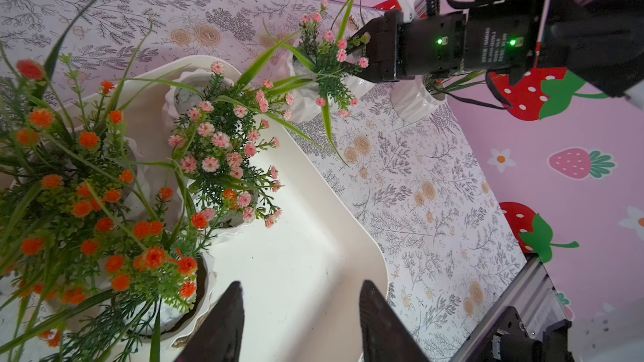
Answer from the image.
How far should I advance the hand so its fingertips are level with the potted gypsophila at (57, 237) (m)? approximately 0.042 m
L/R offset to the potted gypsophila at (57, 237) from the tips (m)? 0.142 m to the left
